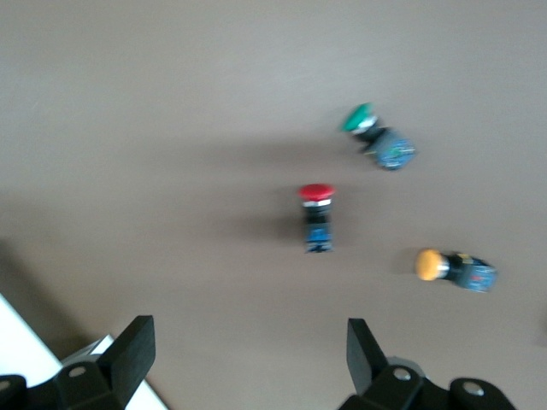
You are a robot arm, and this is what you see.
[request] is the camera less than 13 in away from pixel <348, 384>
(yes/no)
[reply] No.
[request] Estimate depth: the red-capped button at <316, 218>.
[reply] 15.3 in.
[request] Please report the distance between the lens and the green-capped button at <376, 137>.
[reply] 14.3 in.
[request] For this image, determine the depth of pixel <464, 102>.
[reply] 14.5 in.
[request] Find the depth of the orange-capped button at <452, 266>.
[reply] 15.6 in.
